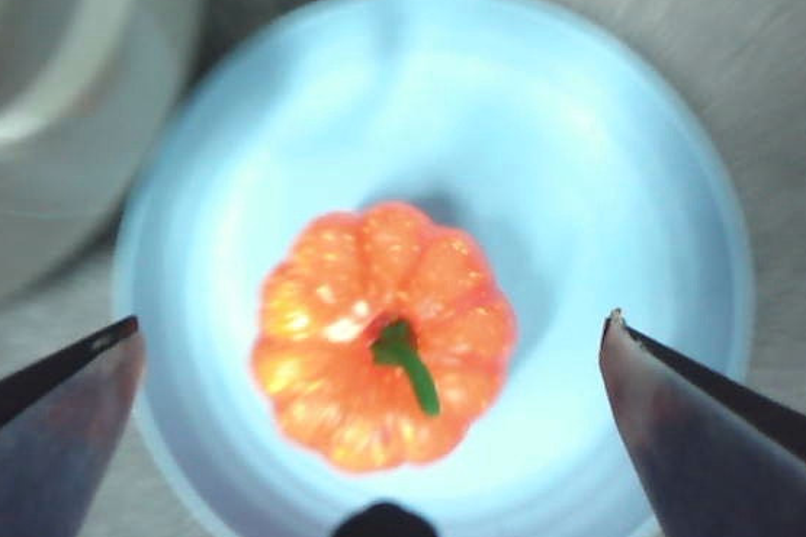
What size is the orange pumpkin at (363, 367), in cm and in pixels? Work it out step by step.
Actual span: about 7.2 cm
Edge pixels: (314, 449), (448, 228)
Apparent span = sqrt((448 - 314)^2 + (449 - 228)^2) = 258 px
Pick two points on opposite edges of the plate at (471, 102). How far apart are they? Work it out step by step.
Actual span: about 20.3 cm
Edge pixels: (118, 269), (750, 269)
Apparent span = 750 - 118 = 632 px
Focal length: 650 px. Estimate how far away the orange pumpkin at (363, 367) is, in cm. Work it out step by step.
Depth = focal length * actual span / apparent span = 650 * 7.2 / 258 = 18.1 cm
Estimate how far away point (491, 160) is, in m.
0.232
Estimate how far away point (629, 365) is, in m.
0.119
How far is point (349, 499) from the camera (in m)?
0.225
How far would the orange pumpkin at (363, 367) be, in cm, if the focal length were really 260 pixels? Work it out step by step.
Depth = focal length * actual span / apparent span = 260 * 7.2 / 258 = 7.3 cm
